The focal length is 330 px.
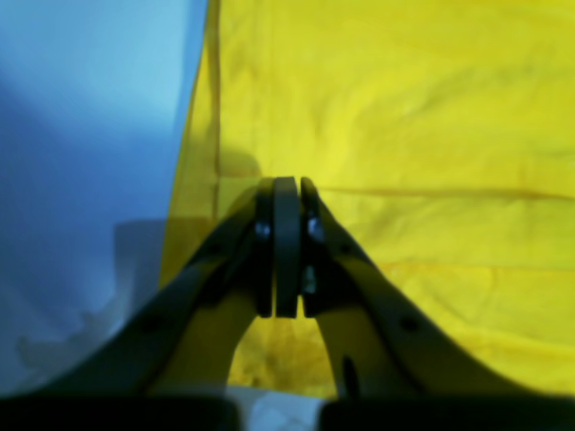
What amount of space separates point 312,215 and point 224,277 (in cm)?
3.4

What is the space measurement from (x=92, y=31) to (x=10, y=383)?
0.655 ft

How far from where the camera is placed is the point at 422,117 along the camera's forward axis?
5.70 inches

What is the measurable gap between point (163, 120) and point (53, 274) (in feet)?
0.338

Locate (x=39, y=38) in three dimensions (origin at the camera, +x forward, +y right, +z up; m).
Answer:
(0.155, -0.120, 0.086)

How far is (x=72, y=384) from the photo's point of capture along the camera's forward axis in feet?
0.165

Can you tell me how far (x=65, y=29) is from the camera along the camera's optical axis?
15.3 cm

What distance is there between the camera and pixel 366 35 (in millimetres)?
141

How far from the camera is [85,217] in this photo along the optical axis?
0.162 m

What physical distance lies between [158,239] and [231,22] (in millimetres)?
106

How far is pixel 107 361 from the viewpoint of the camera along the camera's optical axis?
2.15 inches

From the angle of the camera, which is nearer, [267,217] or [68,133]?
[267,217]

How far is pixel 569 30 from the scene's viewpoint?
132mm

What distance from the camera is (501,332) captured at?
0.148 metres

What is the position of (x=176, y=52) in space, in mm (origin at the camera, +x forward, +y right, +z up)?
(147, -50, 74)

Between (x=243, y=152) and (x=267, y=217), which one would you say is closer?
(x=267, y=217)

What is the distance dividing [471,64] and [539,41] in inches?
1.08

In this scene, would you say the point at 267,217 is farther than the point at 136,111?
No

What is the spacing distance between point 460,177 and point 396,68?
0.055 meters

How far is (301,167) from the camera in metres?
0.149

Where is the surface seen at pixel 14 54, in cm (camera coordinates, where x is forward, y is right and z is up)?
(15.7, -13.5, 7.9)
